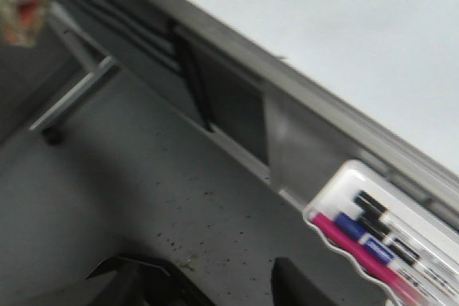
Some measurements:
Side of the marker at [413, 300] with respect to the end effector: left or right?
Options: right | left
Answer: right
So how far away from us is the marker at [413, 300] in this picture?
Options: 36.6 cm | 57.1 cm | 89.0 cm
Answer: 36.6 cm
